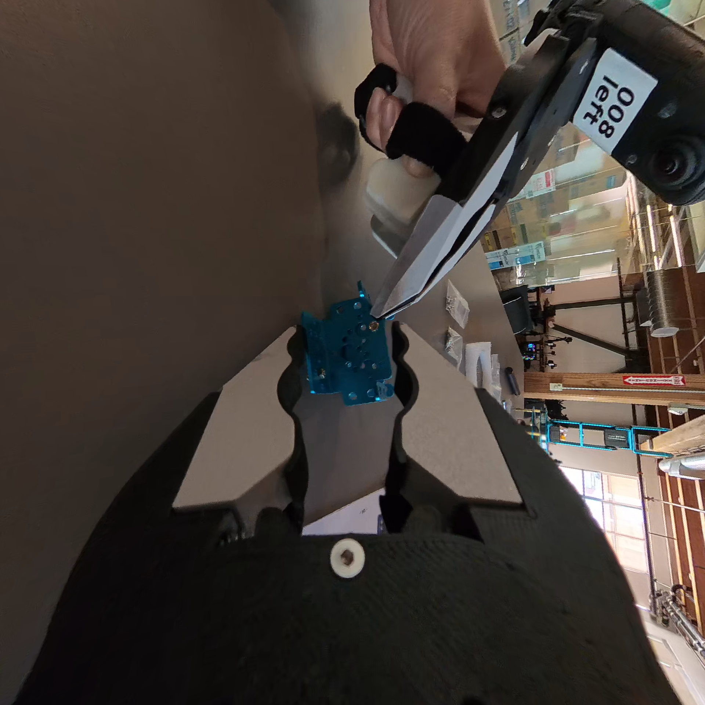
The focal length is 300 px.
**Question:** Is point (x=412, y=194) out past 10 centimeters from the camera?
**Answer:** Yep

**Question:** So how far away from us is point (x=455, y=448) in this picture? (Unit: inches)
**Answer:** About 2.9 inches from the camera.

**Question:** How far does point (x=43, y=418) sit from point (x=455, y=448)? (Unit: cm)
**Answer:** Around 10.8 centimeters.

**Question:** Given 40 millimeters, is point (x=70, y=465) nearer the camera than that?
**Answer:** Nope

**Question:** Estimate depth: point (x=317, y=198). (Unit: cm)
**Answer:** Close to 17.2 centimeters.

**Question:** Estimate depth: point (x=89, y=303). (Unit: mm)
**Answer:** That's 87 millimeters.

